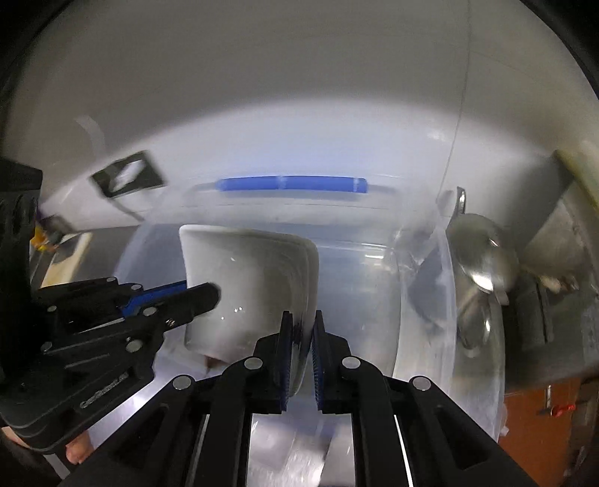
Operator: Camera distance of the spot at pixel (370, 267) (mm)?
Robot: 359 mm
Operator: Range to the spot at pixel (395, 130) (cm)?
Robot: 25.8 cm
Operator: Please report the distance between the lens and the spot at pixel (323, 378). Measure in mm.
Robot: 73 mm
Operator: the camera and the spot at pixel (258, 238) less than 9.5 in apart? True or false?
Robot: true
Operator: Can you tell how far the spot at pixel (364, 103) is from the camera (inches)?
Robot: 9.3 in
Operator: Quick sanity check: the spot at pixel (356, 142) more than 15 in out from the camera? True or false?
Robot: false
